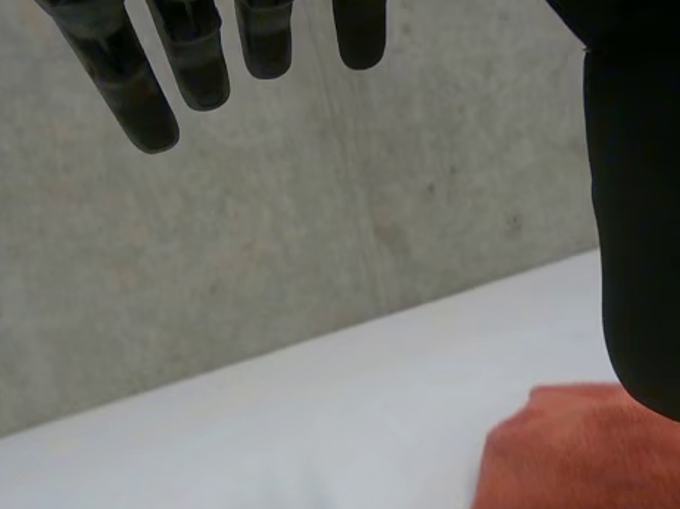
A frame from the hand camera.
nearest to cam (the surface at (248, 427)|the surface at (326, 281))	the surface at (248, 427)
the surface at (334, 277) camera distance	762 mm
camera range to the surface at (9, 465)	616 mm
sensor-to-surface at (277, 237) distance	739 mm
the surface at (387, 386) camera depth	562 mm
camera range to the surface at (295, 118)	721 mm
